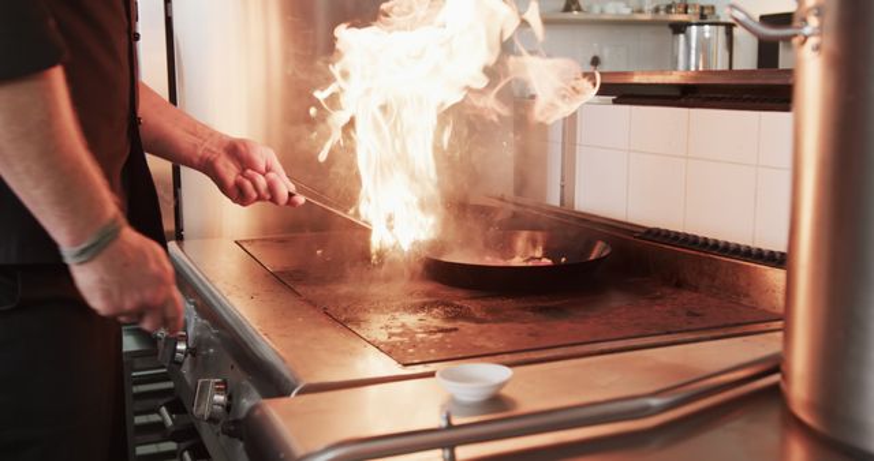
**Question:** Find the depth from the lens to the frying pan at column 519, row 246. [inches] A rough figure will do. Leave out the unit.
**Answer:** 97

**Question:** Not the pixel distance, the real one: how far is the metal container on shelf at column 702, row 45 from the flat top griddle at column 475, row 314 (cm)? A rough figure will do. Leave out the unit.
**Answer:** 277

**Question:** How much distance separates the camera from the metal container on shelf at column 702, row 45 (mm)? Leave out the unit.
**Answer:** 4648

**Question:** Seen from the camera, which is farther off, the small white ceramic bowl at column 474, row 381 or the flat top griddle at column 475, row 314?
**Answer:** flat top griddle

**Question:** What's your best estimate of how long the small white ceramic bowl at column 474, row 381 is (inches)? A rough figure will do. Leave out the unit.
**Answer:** 3

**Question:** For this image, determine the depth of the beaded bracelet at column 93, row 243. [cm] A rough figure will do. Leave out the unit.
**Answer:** 169

